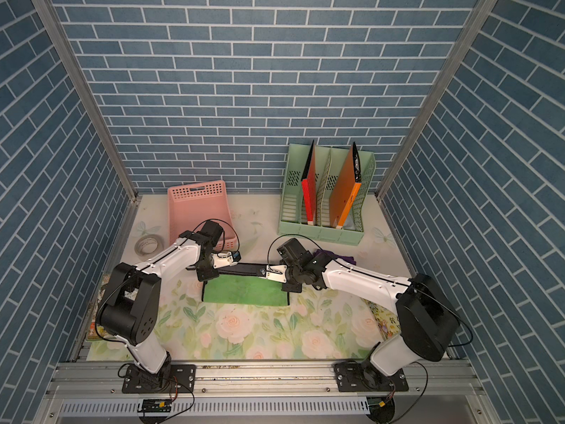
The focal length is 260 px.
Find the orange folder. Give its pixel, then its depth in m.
(341, 202), 0.935 m
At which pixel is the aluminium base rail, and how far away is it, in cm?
(270, 392), 73.7 cm
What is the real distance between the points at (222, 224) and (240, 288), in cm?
26.2
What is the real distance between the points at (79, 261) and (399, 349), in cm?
94.8
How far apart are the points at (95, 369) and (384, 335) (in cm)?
89.6
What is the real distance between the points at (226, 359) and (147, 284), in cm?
46.2
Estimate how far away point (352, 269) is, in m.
0.574
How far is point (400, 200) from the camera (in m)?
1.124
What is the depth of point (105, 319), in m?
0.474
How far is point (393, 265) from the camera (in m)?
1.000
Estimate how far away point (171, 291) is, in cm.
91.8
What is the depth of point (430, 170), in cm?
93.7
